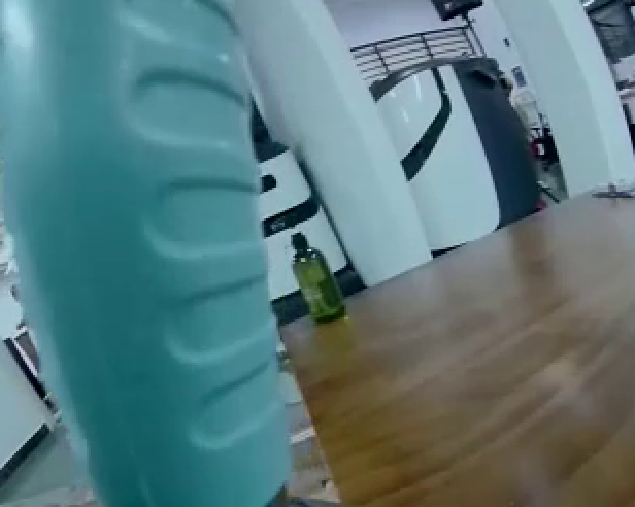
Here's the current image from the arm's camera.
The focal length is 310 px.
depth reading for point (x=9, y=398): 1.45 m
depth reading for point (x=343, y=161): 1.33 m
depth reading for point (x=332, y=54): 1.03 m
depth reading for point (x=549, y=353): 0.23 m
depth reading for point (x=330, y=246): 1.77 m
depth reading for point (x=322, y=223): 1.76 m
